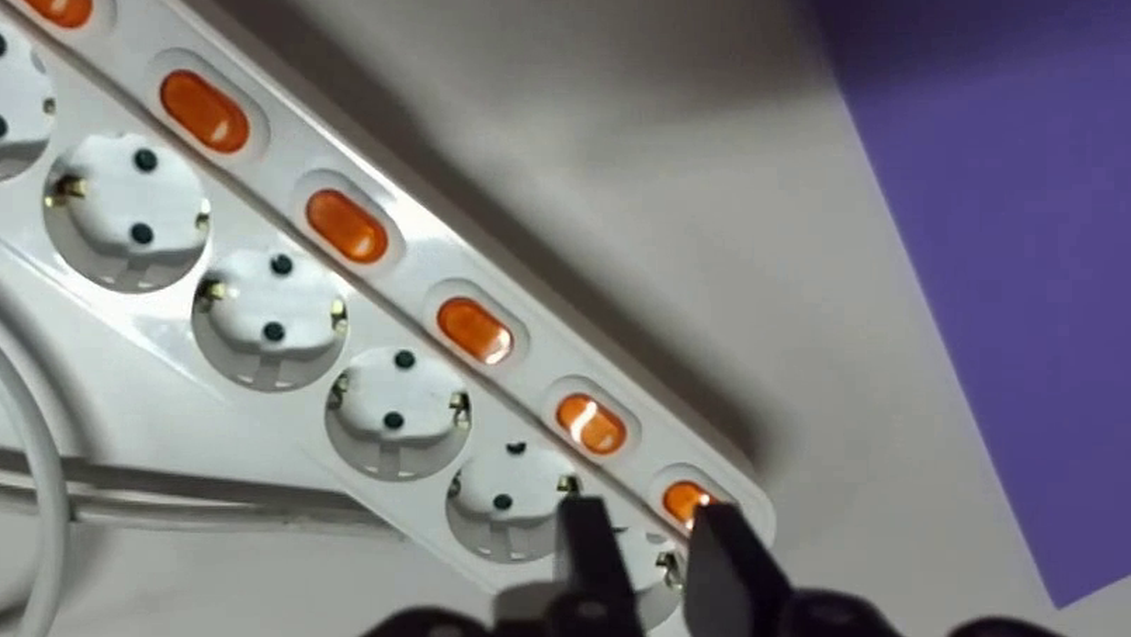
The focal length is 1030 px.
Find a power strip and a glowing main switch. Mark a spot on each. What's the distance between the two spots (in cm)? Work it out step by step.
Power strip: at (21, 66), depth: about 24.7 cm
Glowing main switch: at (203, 108), depth: about 23.9 cm
Offset across the image: about 4.7 cm
Depth offset = 24.7 - 23.9 = 0.8 cm
Straight-line distance = sqrt(offset across the image^2 + depth offset^2) = sqrt(4.7^2 + 0.8^2) = 4.8 cm
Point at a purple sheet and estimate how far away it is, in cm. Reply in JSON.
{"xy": [1102, 87], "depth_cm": 28.2}
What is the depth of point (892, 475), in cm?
33.6
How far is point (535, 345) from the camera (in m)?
0.27
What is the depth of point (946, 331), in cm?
31.4
